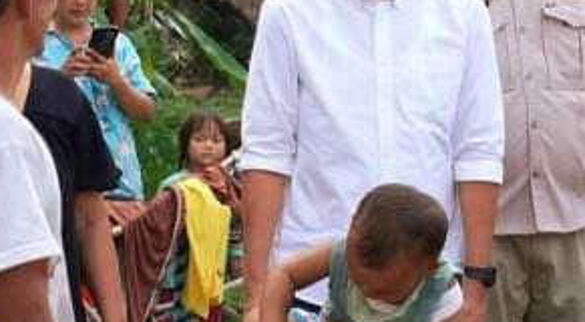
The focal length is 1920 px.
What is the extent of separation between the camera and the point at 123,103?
6540mm

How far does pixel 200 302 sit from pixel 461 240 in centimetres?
283

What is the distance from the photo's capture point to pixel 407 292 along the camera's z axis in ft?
14.1

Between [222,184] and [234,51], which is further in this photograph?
[234,51]

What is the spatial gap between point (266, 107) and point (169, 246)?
2.54m

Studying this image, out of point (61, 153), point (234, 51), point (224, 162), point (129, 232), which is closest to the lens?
point (61, 153)

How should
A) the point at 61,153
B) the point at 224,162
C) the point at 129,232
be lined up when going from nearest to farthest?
1. the point at 61,153
2. the point at 129,232
3. the point at 224,162

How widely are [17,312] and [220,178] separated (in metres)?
4.97

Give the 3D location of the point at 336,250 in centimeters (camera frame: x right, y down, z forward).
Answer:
(10, 20, 432)

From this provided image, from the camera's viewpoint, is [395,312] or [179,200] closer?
[395,312]

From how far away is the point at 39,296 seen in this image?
9.68 ft

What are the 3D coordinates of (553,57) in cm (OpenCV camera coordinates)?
(73, -29, 538)

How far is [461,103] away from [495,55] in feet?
0.93

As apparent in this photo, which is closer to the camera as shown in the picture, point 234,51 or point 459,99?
point 459,99

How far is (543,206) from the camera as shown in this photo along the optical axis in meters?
5.37

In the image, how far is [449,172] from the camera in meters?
4.65

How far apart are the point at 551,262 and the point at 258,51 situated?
124 cm

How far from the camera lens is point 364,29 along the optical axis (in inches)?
182

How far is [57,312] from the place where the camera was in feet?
10.5

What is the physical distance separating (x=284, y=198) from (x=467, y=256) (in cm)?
49

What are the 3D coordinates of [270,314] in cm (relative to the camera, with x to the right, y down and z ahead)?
(-5, 34, 426)

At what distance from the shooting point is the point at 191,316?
297 inches

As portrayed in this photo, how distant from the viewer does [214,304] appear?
7624 millimetres
